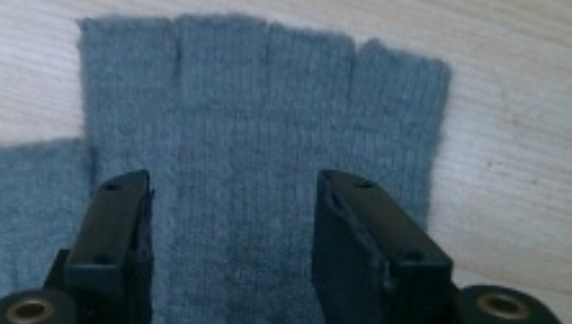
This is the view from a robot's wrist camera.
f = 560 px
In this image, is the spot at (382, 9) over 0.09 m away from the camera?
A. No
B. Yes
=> B
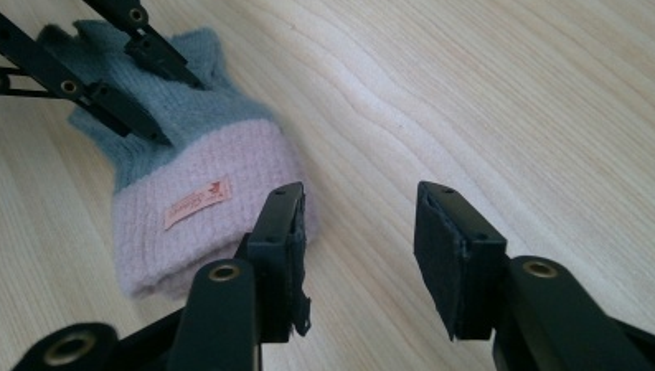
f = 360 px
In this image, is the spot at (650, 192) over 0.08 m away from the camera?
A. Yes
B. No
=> A
